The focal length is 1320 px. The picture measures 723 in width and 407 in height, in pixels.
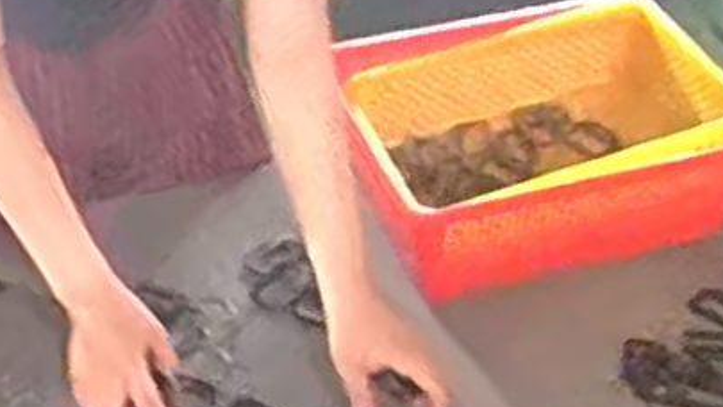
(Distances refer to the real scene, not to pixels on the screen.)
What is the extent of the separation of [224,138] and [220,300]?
15.8 centimetres

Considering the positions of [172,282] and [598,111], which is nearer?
[172,282]

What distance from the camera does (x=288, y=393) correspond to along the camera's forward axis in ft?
3.656

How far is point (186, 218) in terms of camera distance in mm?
1260

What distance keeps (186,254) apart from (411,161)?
10.19 inches

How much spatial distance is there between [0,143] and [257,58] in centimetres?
21.9

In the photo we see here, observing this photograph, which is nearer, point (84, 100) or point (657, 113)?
point (84, 100)

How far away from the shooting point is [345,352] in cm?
108.1

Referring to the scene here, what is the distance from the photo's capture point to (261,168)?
1227 millimetres

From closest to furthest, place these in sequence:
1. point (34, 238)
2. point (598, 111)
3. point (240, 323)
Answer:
point (34, 238) → point (240, 323) → point (598, 111)

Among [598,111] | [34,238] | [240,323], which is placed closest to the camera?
[34,238]

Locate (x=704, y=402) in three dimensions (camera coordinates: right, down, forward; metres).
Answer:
(0.291, 0.169, 1.107)

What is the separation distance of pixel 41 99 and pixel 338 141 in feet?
0.987

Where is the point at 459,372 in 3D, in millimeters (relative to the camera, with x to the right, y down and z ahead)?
(83, 143, 1108)

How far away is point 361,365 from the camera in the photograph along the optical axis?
42.36 inches

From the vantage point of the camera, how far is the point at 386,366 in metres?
1.074

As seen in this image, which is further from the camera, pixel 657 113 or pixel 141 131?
pixel 657 113

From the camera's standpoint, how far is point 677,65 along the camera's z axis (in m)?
1.315

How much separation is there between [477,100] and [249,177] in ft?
1.021

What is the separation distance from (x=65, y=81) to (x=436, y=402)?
1.489 ft

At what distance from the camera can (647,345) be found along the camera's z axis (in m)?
1.167

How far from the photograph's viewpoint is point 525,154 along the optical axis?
1360mm

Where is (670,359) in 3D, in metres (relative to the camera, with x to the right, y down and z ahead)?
(0.271, 0.137, 1.146)
